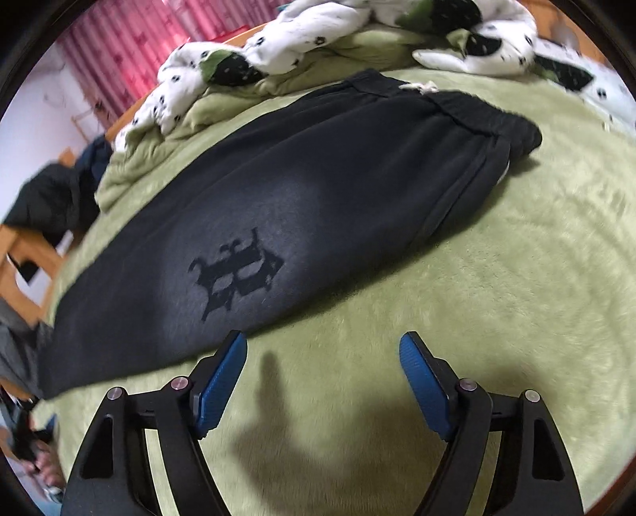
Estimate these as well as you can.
| point 450,337 distance to camera | 10 centimeters |
| the pants at 279,206 distance from lens | 17 centimeters |
| the elastic waistband at 477,115 depth estimate | 15 centimeters |
| depth at the dark logo at 234,274 | 15 centimeters |
| depth of point 476,251 | 12 centimeters |
